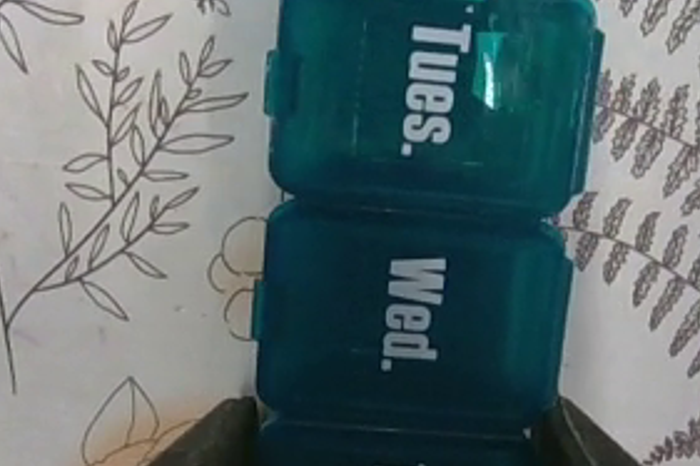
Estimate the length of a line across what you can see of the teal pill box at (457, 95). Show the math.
Real size ≈ 4.0 cm
Endpoints: (266, 78), (589, 107)
Apparent size = sqrt((589 - 266)^2 + (107 - 78)^2) = 324 px
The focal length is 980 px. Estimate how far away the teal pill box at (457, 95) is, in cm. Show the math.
Distance = focal length * real size / apparent size = 980 * 4.0 / 324 = 12.1 cm
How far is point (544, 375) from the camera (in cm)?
13.0
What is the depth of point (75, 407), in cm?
15.1
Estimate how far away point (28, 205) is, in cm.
14.3
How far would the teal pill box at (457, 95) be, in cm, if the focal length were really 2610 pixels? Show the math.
Distance = focal length * real size / apparent size = 2610 * 4.0 / 324 = 32.2 cm
